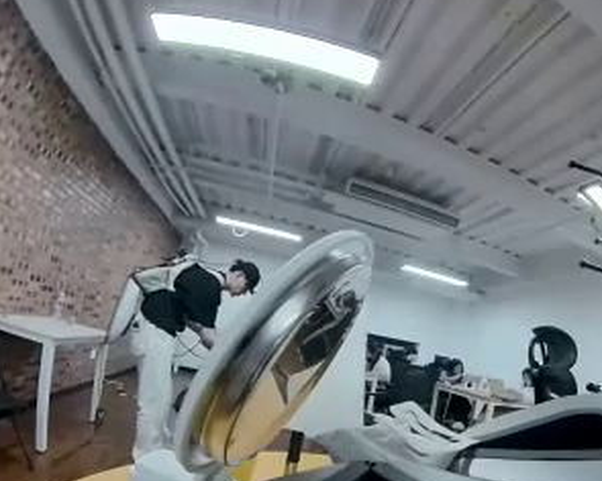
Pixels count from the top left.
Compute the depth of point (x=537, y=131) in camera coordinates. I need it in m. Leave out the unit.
2.13
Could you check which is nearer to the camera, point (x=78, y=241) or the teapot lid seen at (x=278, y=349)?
teapot lid seen at (x=278, y=349)
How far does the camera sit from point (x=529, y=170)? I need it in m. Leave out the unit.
2.55
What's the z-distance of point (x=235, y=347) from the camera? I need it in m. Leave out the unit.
0.09
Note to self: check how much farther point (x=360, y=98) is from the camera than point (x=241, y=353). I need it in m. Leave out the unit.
2.47
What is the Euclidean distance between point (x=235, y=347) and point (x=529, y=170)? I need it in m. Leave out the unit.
3.39
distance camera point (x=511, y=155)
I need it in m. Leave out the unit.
2.50
